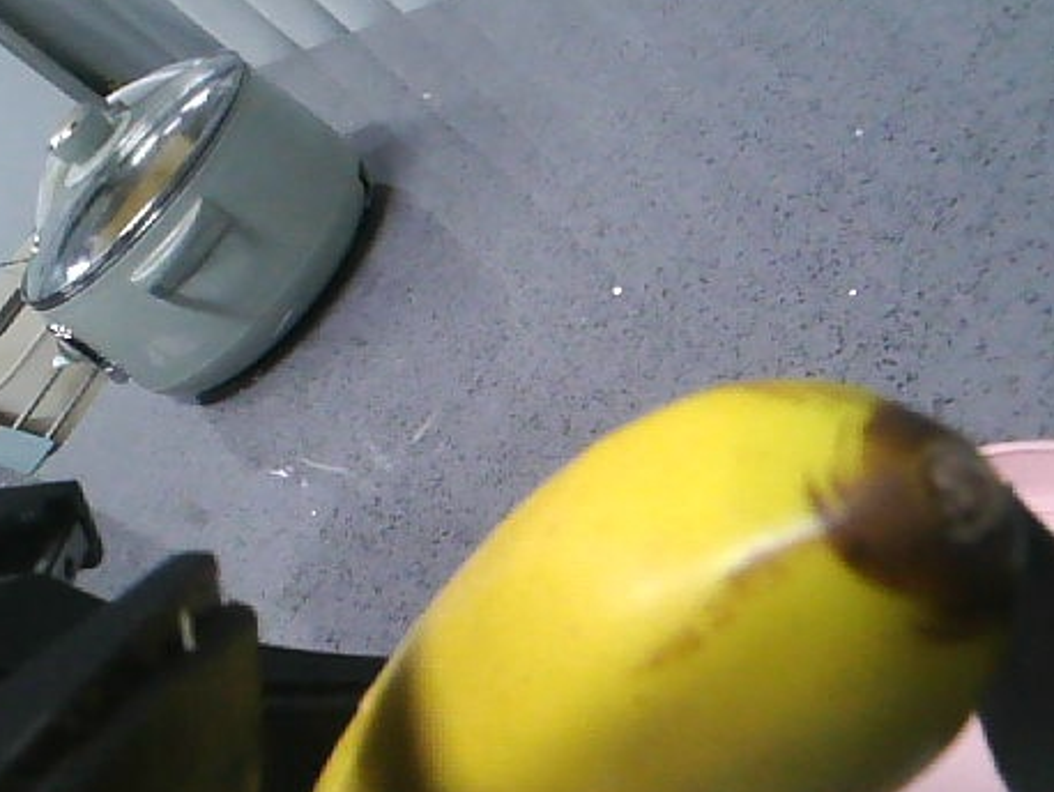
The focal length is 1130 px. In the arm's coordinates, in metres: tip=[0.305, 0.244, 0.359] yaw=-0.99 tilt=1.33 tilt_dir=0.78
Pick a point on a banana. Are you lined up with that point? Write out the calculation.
Banana: at (703, 641)
Where the gripper would land if lowered vertically: (610, 625)
Gap right in the picture: about 0.022 m
Gap up in the picture: about -0.021 m
Picture right, in the arm's axes = (cos(yaw), sin(yaw)) = (cos(-0.99), sin(-0.99)) = (0.549, -0.836)
Picture up, in the arm's axes = (-sin(yaw), cos(yaw)) = (0.836, 0.549)
Move = gap right * picture right + gap up * picture up = 0.022 * (0.549, -0.836) + (-0.021) * (0.836, 0.549) = (-0.005, -0.030) m
Goal = tip + move = (0.305, 0.244) + (-0.005, -0.030) = (0.300, 0.214) m
Length of the move = sqrt((-0.005)^2 + (-0.030)^2) = 0.030 m
Lined up (within 0.02 m)? 0.030 >= 0.02, so no
